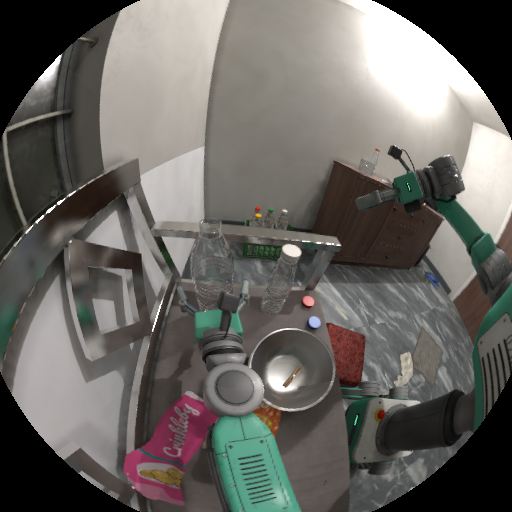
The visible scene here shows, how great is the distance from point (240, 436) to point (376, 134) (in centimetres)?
181.6

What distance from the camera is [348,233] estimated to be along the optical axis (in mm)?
1138

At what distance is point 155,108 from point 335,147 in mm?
1270

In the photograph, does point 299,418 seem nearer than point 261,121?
Yes

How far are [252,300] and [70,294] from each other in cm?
48.9

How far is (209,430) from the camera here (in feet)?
0.355

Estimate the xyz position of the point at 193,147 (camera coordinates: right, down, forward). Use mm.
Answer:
(-381, -661, 836)

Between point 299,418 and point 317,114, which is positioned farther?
point 317,114

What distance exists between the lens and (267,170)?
1.218 metres

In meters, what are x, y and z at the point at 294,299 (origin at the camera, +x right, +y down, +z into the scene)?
(0.131, 0.148, 0.554)

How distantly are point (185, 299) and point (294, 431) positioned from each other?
408mm

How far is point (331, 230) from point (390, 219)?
531 millimetres

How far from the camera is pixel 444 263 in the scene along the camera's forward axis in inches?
54.26

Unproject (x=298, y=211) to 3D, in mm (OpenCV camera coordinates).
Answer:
(386, -404, 1470)

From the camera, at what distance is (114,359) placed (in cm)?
29.3

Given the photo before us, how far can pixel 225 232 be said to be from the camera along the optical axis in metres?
0.434

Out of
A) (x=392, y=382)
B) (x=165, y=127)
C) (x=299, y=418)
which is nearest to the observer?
(x=299, y=418)

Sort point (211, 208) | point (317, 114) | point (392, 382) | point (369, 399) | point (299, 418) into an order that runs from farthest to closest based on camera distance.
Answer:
point (211, 208) > point (317, 114) > point (392, 382) > point (369, 399) > point (299, 418)

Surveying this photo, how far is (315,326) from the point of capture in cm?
46.4

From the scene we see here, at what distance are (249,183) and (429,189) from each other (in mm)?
1263

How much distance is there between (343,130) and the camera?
3.133 feet

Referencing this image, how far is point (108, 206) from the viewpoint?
294mm
